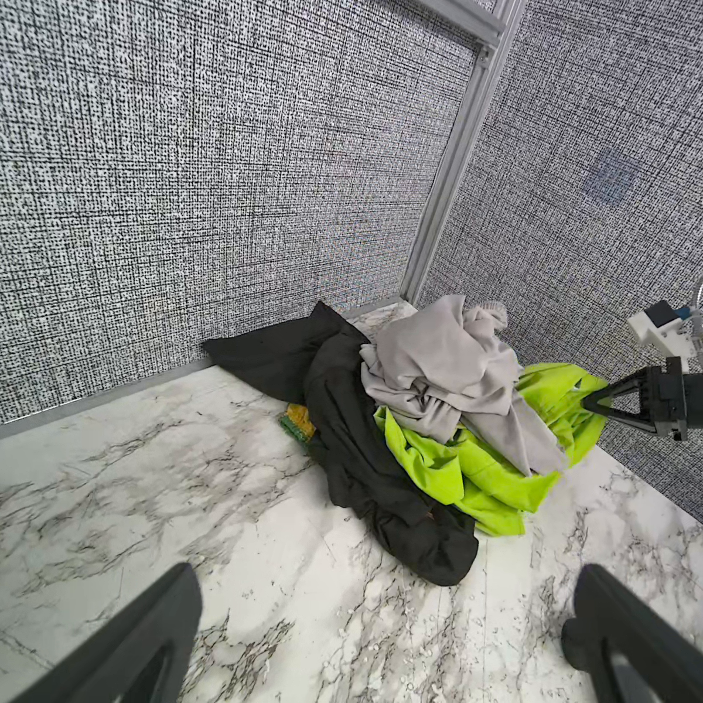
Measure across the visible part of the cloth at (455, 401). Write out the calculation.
Physical span ≈ 14.5 cm
Edge pixels: (400, 424), (518, 376)
Span in the image = √((518 − 400)² + (424 − 376)²) = 127 px
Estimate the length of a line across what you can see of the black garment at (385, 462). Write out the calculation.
Physical span ≈ 43.1 cm
Edge pixels: (270, 326), (471, 564)
Span in the image = √((471 − 270)² + (564 − 326)²) = 312 px
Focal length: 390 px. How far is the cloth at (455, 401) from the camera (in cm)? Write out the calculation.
Distance = focal length × physical span ÷ span in the image = 390 × 14.5 ÷ 127 = 44.5 cm
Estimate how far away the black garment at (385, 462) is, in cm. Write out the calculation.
Distance = focal length × physical span ÷ span in the image = 390 × 43.1 ÷ 312 = 53.9 cm
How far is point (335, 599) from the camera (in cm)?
37.5
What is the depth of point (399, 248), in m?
0.831
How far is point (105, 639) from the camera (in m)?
0.069
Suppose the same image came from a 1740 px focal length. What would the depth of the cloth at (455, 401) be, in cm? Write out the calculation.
Distance = focal length × physical span ÷ span in the image = 1740 × 14.5 ÷ 127 = 198.7 cm
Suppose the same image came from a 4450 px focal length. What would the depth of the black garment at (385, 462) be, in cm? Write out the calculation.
Distance = focal length × physical span ÷ span in the image = 4450 × 43.1 ÷ 312 = 614.7 cm
